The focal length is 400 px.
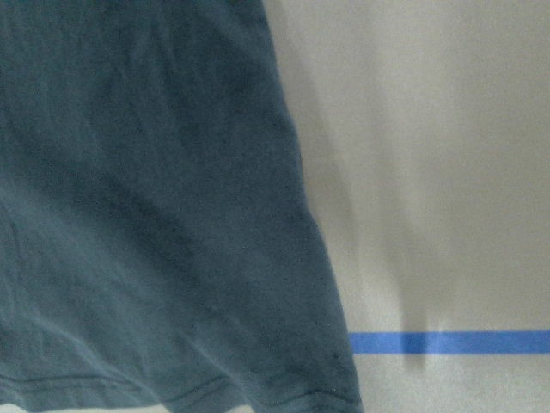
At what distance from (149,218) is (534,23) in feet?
0.522

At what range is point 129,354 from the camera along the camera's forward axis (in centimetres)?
18.9

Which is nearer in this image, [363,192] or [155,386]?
[363,192]

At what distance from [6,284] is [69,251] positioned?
53 millimetres

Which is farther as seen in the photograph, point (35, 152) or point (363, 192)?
point (35, 152)

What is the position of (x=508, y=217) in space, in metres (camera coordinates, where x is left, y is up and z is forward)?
(-0.081, -0.004, 0.139)

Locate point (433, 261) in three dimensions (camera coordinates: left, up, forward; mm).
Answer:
(-59, -21, 149)

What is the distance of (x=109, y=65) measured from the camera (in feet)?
0.546

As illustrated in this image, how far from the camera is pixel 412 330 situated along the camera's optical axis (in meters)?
0.158

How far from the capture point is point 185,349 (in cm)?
17.9

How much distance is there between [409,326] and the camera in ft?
0.518

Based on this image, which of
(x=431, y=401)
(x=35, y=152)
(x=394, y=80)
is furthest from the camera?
(x=35, y=152)

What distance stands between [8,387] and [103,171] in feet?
0.501

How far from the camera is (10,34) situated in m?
0.176

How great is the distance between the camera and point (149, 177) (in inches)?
6.77

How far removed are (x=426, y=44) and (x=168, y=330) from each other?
0.508 ft

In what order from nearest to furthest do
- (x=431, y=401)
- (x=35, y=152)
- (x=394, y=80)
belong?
(x=394, y=80) → (x=431, y=401) → (x=35, y=152)

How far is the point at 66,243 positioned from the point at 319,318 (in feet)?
0.405

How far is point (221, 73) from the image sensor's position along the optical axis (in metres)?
0.152

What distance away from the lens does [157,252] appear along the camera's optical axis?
17.5 cm

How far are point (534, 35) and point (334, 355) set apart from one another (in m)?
0.134

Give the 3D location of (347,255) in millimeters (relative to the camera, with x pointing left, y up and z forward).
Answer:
(-28, -20, 158)
